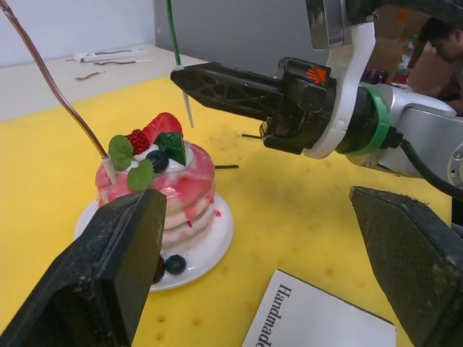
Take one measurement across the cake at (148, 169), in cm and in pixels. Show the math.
Real size: about 8.8 cm
Edge pixels: (109, 143), (213, 213)
Apparent size = sqrt((213 - 109)^2 + (213 - 143)^2) = 125 px
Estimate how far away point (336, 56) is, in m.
0.189
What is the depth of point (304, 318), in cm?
18.3
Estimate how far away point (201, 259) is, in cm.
20.8
